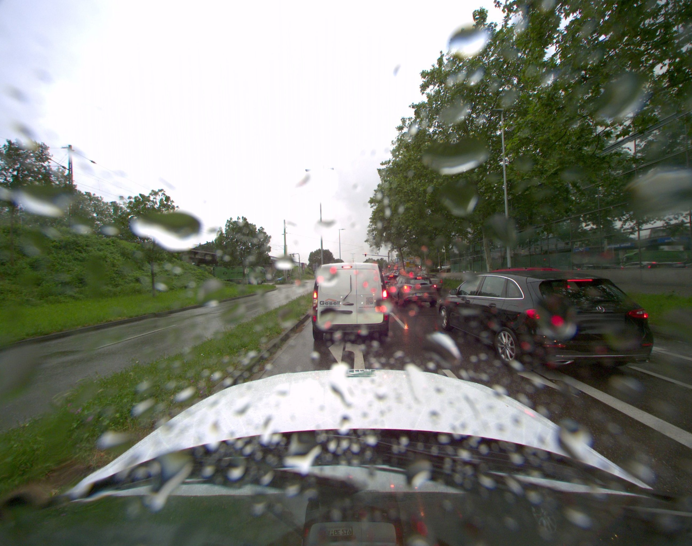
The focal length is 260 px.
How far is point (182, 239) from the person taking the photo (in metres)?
19.5

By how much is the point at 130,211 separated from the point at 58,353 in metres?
10.9

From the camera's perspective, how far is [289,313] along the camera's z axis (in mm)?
7819

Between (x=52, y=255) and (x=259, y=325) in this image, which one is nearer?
(x=259, y=325)

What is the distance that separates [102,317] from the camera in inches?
409

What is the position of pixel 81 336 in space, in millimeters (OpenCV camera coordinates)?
(-9777, 2324, 9397)

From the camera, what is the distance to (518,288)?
4.15 metres

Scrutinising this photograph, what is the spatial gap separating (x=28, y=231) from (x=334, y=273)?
2850 centimetres

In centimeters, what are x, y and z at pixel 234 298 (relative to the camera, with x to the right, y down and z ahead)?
(-927, 214, 2055)

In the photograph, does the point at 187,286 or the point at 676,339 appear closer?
the point at 676,339

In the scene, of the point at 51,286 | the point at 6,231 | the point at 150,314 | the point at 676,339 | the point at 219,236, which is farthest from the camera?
the point at 219,236

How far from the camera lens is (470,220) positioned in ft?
58.1

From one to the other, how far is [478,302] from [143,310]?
14.6m

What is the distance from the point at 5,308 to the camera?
11733mm

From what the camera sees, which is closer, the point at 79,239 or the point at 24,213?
the point at 79,239

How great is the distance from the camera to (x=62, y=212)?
5663 cm

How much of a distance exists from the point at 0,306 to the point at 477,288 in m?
19.8

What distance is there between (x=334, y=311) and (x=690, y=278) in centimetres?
2082

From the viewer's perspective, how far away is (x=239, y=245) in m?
32.6

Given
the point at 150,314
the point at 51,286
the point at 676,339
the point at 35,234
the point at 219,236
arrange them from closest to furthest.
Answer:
the point at 676,339, the point at 150,314, the point at 51,286, the point at 35,234, the point at 219,236

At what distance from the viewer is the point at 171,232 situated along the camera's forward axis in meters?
16.3

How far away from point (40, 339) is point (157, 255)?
9811mm

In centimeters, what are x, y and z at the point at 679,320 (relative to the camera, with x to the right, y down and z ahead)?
(819, 121, 645)
